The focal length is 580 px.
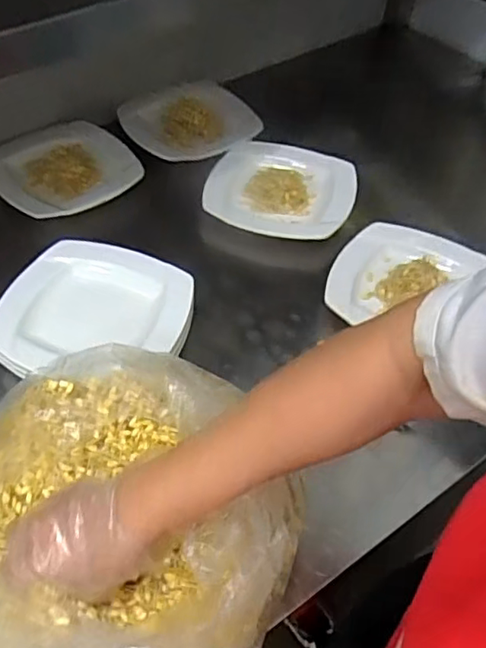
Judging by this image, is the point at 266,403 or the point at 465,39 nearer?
the point at 266,403

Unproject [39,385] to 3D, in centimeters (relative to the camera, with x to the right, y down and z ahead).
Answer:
(-18.4, 5.7, 50.7)

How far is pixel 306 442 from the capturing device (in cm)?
36.5

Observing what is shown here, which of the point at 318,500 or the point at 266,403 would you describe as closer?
the point at 266,403

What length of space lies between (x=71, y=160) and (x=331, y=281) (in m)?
0.388

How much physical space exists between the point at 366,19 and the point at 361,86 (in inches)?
3.68

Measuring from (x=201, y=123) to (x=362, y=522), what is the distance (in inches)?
23.73

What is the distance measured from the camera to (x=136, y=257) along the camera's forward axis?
689mm

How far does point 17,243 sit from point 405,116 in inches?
25.98

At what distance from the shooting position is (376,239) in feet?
2.540

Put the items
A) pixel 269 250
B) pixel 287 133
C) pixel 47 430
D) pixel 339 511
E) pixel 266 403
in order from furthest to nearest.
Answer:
1. pixel 287 133
2. pixel 269 250
3. pixel 339 511
4. pixel 47 430
5. pixel 266 403

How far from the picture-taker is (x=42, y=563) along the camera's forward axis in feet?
1.235

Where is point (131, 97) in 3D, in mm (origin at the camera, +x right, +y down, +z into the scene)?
(-172, -335, 908)

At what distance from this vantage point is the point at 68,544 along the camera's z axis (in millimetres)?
375

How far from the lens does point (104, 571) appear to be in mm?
379

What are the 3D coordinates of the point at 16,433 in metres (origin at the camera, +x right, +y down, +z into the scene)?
(-0.199, 0.096, 0.483)

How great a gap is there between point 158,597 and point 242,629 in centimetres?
9.4

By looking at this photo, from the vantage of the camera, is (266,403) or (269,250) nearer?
(266,403)

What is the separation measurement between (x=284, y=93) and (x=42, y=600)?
0.866 m

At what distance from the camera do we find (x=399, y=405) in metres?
0.373

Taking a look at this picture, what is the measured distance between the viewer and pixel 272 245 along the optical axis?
778 millimetres

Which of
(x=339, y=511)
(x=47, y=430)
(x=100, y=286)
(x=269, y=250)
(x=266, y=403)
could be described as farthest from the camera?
(x=269, y=250)

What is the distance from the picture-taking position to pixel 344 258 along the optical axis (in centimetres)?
76.6
